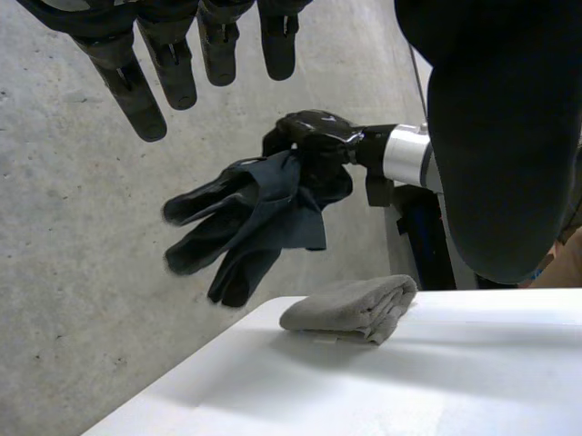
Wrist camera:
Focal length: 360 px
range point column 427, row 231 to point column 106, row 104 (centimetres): 161.7
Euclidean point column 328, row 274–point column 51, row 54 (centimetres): 98.4
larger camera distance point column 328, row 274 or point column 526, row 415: point column 328, row 274
